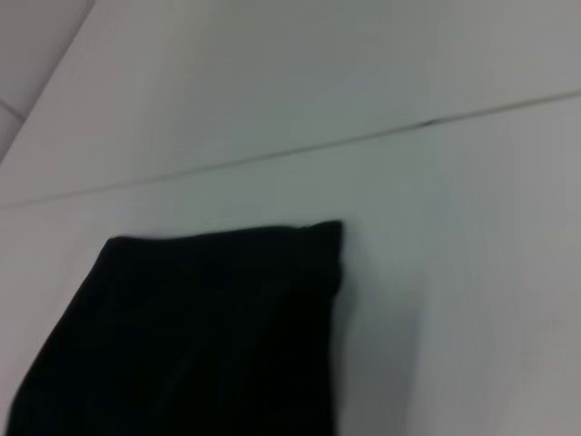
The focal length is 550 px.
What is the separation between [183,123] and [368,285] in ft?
1.127

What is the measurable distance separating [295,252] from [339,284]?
0.149ft

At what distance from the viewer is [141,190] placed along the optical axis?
1.895 feet

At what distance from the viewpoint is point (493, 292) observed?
0.298m

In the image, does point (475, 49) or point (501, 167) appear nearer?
point (501, 167)

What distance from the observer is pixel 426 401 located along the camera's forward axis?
11.32 inches

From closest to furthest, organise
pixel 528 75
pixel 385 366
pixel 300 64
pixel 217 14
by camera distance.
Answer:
pixel 385 366, pixel 528 75, pixel 300 64, pixel 217 14

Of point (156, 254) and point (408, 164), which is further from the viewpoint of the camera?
point (156, 254)

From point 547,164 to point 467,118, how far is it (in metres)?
0.074

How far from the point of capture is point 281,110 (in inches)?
20.23

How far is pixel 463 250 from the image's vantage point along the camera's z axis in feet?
1.059

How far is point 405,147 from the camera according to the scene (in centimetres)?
39.6

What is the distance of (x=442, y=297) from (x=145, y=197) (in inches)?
13.83

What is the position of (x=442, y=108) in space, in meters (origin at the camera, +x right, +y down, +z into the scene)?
(0.105, -0.080, 0.398)

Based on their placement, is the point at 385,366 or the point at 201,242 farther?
the point at 201,242

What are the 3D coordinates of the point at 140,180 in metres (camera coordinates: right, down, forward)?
(-0.167, -0.042, 0.591)

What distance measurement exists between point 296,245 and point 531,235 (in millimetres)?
155

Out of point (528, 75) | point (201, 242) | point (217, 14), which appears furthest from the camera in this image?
point (217, 14)

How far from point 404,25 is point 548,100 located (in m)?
0.174

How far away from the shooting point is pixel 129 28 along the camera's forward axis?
34.99 inches

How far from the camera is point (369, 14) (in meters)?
0.522

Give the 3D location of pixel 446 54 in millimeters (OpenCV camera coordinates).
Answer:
(116, -128, 429)

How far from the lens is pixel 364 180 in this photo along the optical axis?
0.401 metres
